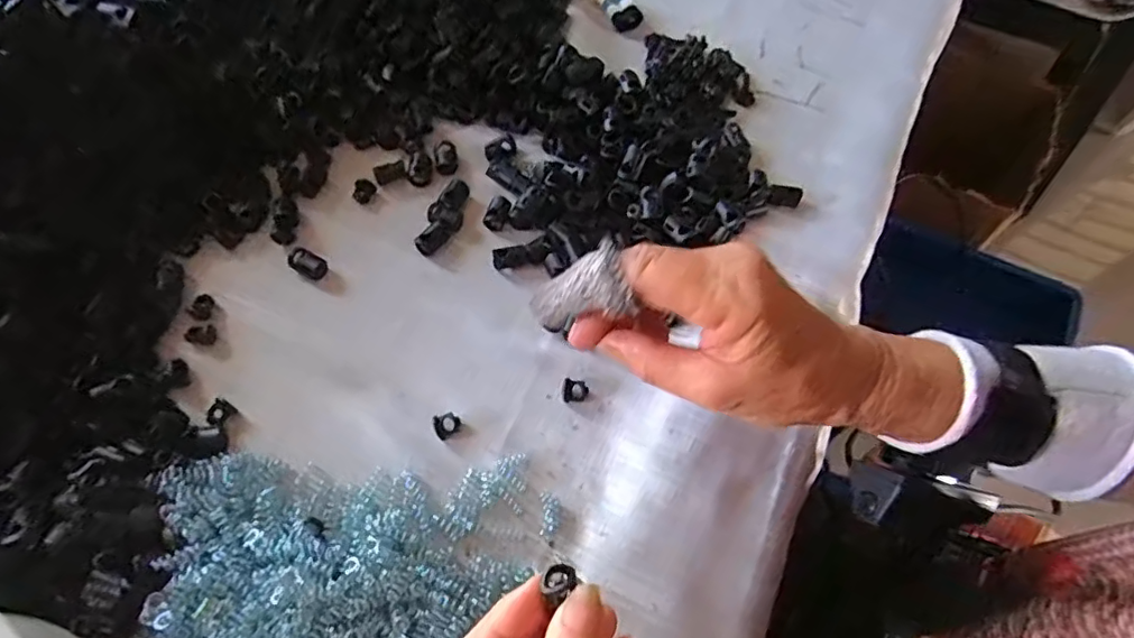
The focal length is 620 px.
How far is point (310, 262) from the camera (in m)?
0.353
